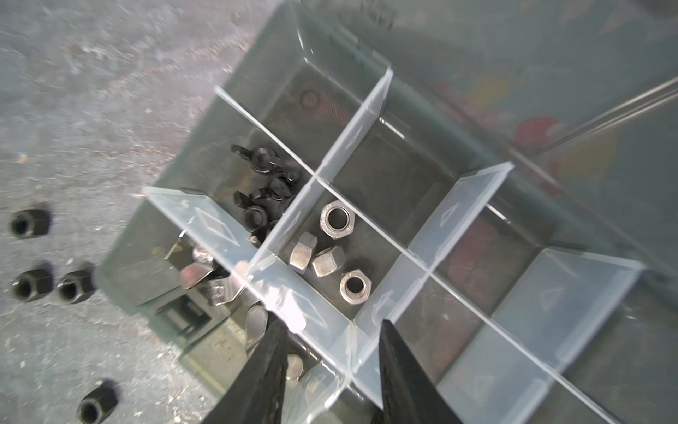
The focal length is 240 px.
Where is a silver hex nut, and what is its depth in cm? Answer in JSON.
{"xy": [328, 262], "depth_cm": 15.5}
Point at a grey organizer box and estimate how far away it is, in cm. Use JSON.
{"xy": [495, 384], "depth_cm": 13.3}
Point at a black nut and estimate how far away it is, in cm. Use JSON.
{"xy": [76, 289], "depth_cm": 19.2}
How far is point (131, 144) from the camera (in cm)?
19.6
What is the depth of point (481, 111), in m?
0.171
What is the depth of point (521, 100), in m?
0.169
